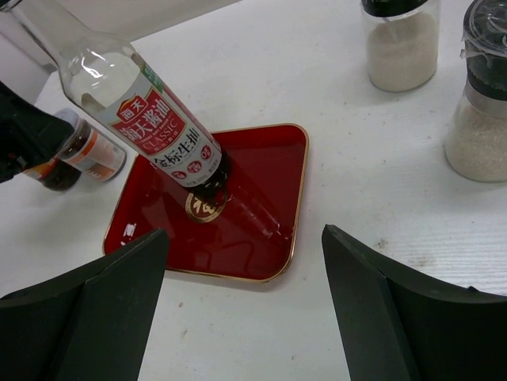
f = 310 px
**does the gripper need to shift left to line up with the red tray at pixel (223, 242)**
yes

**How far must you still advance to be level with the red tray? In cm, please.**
8.7 centimeters

